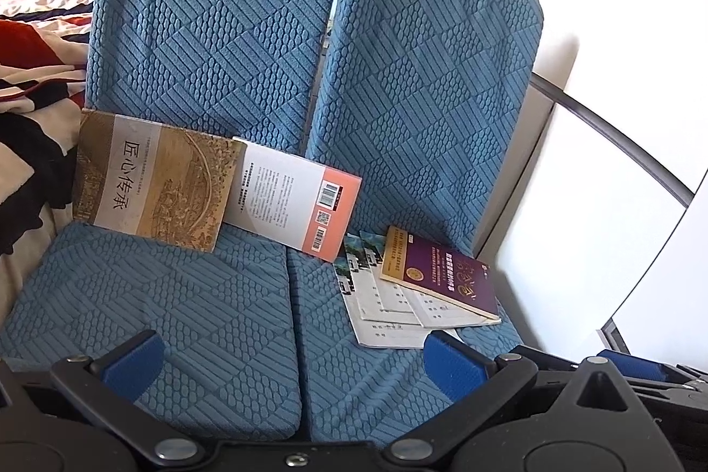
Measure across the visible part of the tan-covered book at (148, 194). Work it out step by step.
Physical size ≈ 18.2 cm
Endpoints: (139, 235), (164, 124)
Size in the image = √((164 - 139)² + (235 - 124)²) = 114 px
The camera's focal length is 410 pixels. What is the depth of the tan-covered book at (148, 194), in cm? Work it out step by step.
Depth = focal length · physical size / size in the image = 410 · 18.2 / 114 = 65.5 cm
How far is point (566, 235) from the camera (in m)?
0.62
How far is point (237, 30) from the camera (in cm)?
55.4
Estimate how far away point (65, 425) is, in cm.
6.0
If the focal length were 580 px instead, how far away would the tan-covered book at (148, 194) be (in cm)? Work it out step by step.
Depth = focal length · physical size / size in the image = 580 · 18.2 / 114 = 92.6 cm
